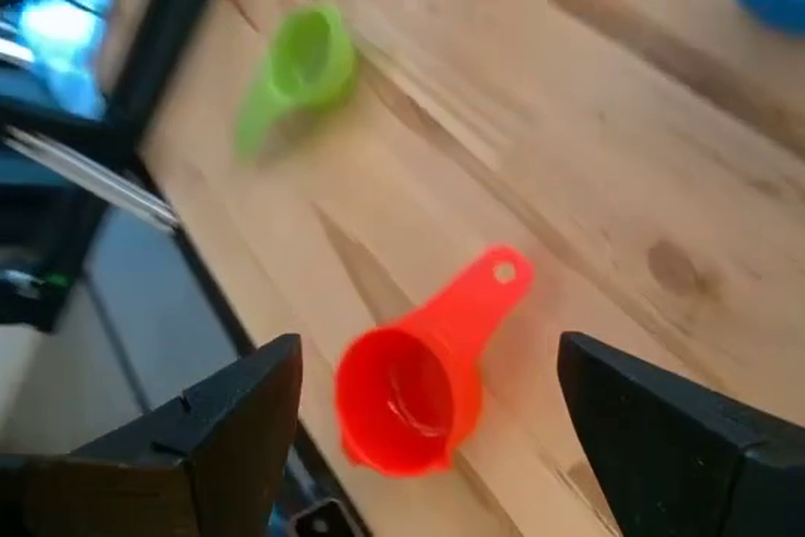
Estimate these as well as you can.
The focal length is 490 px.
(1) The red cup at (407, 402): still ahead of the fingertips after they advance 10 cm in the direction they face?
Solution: Yep
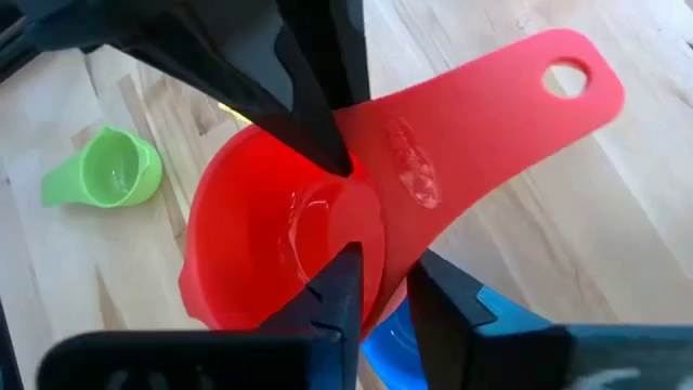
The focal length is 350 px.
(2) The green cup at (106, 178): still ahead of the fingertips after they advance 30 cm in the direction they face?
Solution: Nope
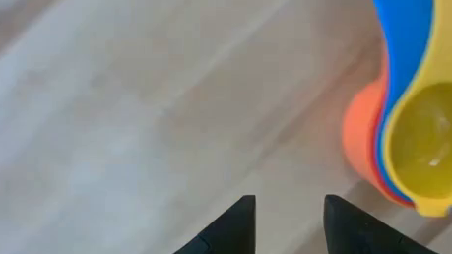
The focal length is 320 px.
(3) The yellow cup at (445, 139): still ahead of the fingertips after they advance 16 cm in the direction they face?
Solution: Nope
